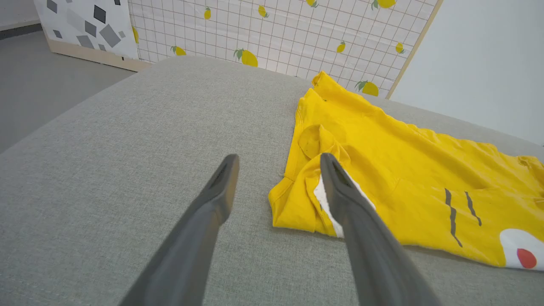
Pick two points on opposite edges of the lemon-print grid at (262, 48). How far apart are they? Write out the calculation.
Real size ≈ 126.1 cm
Opposite edges: (138, 48), (412, 48)
Size in pixels = 412 − 138 = 274 px
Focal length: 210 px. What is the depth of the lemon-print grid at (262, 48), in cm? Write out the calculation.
Depth = focal length × real size / size in pixels = 210 × 126.1 / 274 = 96.6 cm
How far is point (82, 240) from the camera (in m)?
0.16
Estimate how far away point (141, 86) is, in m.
0.34
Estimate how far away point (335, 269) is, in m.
0.18
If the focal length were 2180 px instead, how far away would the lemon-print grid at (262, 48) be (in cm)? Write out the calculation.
Depth = focal length × real size / size in pixels = 2180 × 126.1 / 274 = 1003.3 cm
